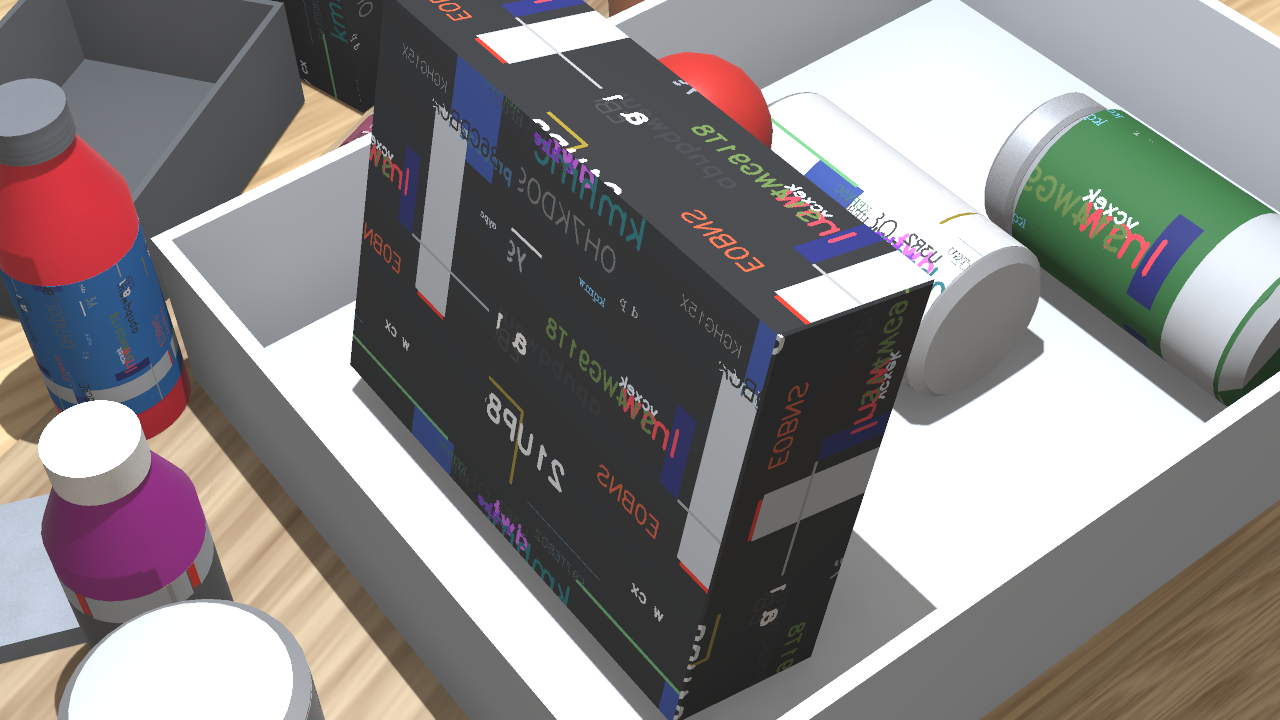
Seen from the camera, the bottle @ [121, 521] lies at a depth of 55.2 centimeters.
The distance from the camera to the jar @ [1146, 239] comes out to 67.2 centimeters.
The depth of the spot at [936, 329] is 65.7 centimeters.
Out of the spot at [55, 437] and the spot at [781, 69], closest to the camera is the spot at [55, 437].
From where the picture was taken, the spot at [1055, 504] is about 66.3 centimeters away.
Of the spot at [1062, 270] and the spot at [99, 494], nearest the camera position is the spot at [99, 494].
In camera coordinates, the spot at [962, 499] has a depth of 66.6 centimeters.
